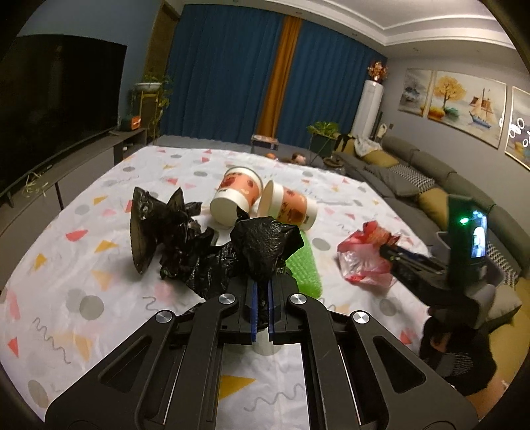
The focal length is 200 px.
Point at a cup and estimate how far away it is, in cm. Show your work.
Position in the image: (286, 205)
Endpoints: (261, 197), (316, 214)
Size in pixels = √((316 - 261)² + (214 - 197)²) = 58 px
Physical size ≈ 9.0 cm
Distance = focal length · physical size / size in pixels = 200 · 9.0 / 58 = 31.0 cm
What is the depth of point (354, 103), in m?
2.981
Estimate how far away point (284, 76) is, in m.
2.725
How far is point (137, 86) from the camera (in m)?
1.570
